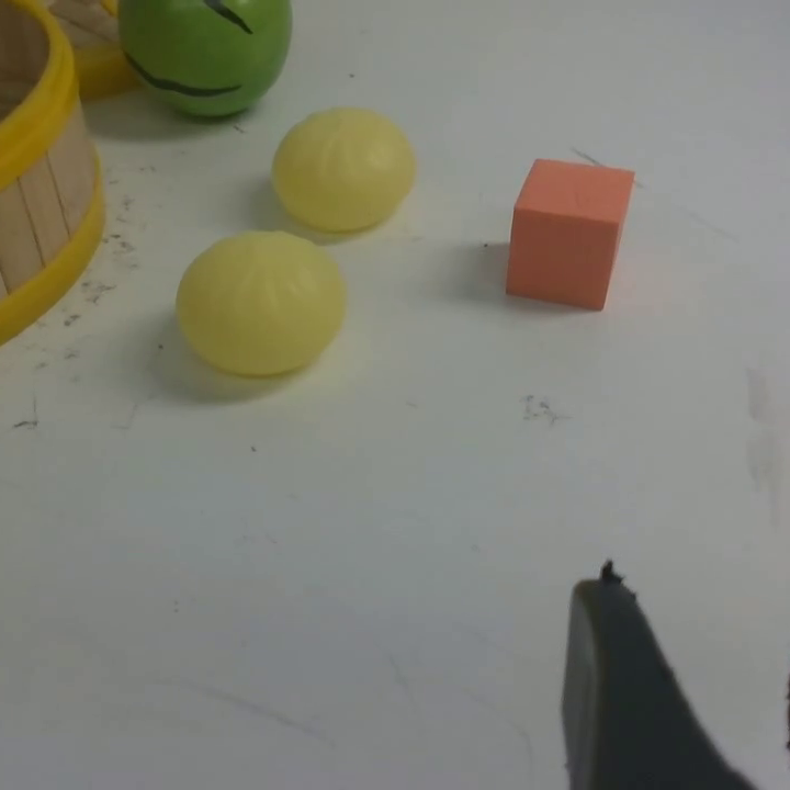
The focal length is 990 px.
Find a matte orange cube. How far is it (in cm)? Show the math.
Pixel: (573, 201)
Opposite edges: (553, 302), (580, 164)
Apparent span = sqrt((580 - 553)^2 + (302 - 164)^2) = 141 px
Actual span ≈ 4.8 cm
Depth = focal length * actual span / apparent span = 990 * 4.8 / 141 = 33.7 cm
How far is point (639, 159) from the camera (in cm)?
41.4
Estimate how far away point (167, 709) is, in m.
0.237
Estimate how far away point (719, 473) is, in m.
0.285
